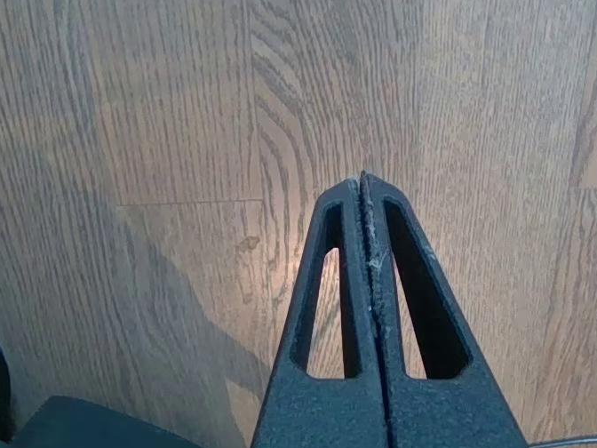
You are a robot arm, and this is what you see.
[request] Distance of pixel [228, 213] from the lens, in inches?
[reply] 18.9
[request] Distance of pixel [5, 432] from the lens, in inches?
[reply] 20.9
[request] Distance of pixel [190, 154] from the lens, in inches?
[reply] 18.1
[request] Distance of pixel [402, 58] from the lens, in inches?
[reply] 16.6
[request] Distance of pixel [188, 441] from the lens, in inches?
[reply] 21.0
